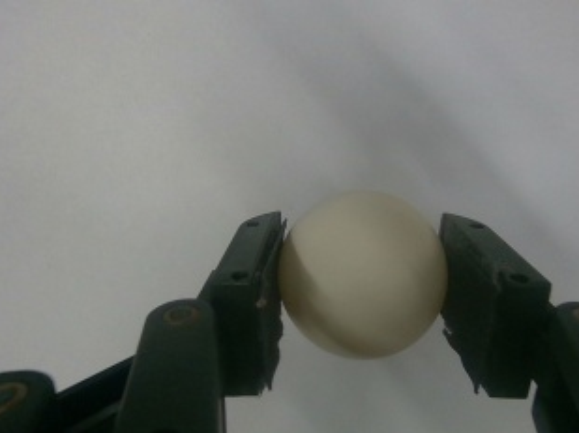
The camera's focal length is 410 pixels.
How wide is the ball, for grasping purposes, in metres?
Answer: ~0.04 m
